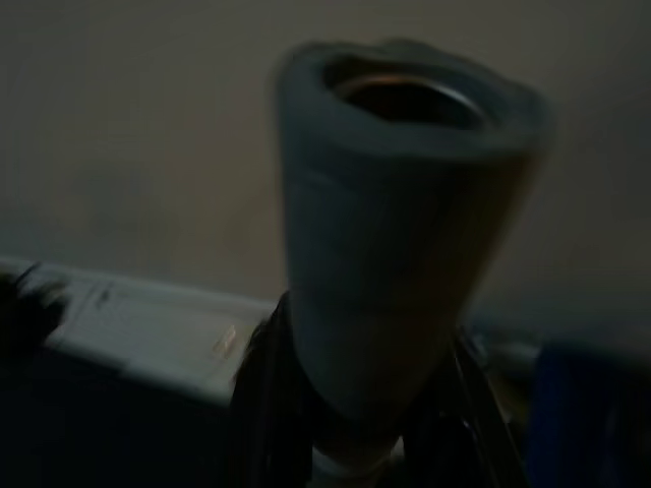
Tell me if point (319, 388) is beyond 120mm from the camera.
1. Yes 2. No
2
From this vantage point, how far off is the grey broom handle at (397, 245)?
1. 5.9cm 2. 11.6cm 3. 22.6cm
1
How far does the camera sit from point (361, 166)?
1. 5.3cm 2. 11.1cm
1
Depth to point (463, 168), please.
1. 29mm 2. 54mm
2
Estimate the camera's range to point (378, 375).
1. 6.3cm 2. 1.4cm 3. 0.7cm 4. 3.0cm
1
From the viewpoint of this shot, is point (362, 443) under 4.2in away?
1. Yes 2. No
1
